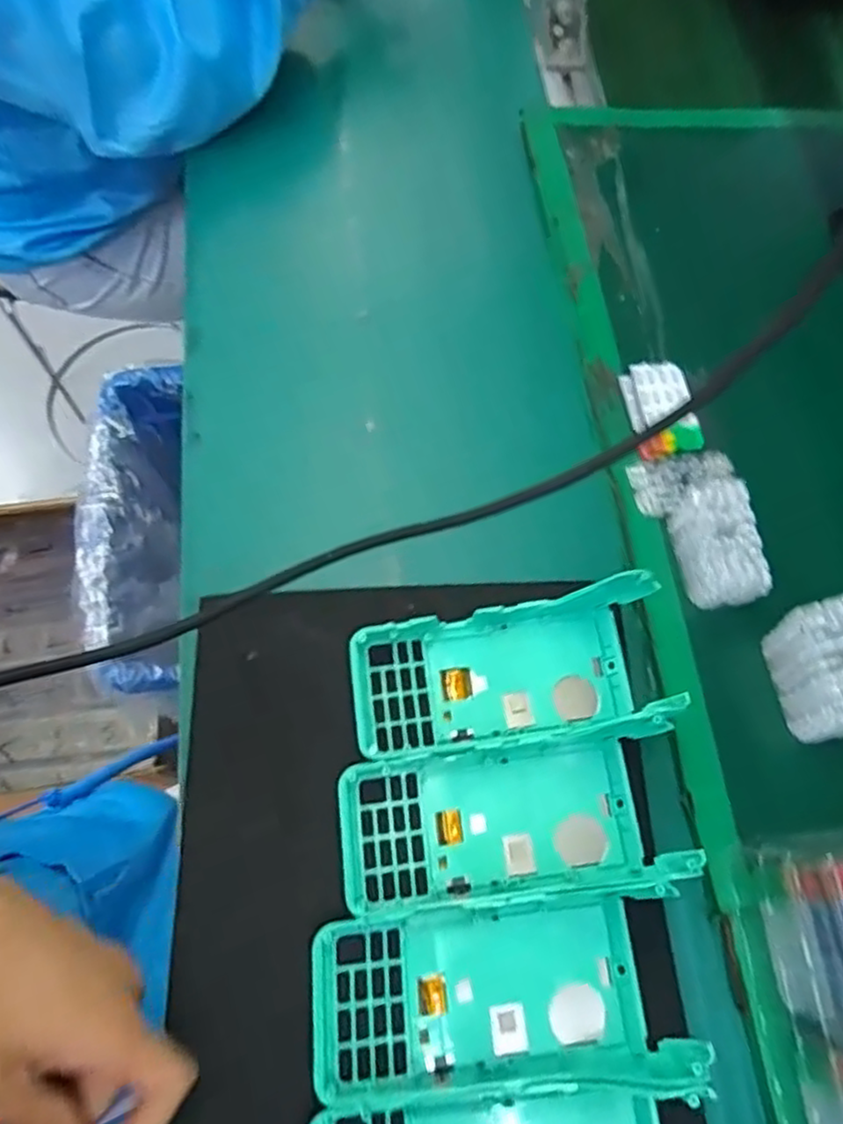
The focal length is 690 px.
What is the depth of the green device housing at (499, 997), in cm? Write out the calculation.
Endpoints: (311, 1012), (635, 959)
Actual size ~ 15.8 cm
Apparent size = sqrt((635 - 311)**2 + (1012 - 959)**2) = 328 px
Depth = focal length * actual size / apparent size = 690 * 15.8 / 328 = 33.2 cm
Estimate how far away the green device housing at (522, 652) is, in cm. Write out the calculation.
Endpoints: (350, 642), (660, 586)
Actual size ~ 17.8 cm
Apparent size = sqrt((660 - 350)**2 + (642 - 586)**2) = 315 px
Depth = focal length * actual size / apparent size = 690 * 17.8 / 315 = 39.0 cm
